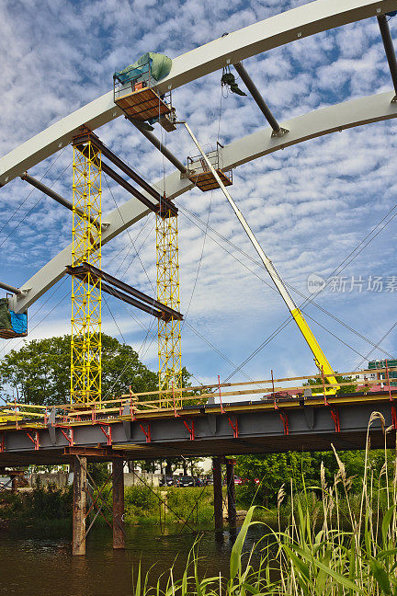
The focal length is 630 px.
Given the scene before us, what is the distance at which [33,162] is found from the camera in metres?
42.9

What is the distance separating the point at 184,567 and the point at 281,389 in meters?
7.25

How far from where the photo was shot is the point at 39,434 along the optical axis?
30737mm

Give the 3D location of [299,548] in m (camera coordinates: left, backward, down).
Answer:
(-0.68, -4.32, 1.69)

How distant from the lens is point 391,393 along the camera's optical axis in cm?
2249

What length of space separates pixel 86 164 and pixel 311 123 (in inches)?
592

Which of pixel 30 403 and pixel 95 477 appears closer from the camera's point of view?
pixel 95 477

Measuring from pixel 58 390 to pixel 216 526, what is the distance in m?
33.8

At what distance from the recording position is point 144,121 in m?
39.6

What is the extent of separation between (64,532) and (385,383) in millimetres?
27138

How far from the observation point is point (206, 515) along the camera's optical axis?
4779 cm

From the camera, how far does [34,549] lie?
3223 centimetres

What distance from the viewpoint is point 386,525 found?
4120 mm

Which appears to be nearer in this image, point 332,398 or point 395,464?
point 395,464

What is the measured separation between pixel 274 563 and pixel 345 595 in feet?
72.0

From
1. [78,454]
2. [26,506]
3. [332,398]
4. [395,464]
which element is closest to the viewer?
[395,464]

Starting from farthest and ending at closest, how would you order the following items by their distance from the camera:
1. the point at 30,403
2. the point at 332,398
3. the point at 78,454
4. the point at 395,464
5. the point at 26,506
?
the point at 30,403 → the point at 26,506 → the point at 78,454 → the point at 332,398 → the point at 395,464

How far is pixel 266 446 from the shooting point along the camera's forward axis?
1270 inches

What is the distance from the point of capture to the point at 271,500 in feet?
164

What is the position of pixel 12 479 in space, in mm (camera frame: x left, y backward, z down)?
(15398, -53112, 15014)

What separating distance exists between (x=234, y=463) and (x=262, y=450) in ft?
36.1

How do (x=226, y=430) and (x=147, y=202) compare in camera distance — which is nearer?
(x=226, y=430)

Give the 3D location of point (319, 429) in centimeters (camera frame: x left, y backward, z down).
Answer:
(-463, -2437, 505)
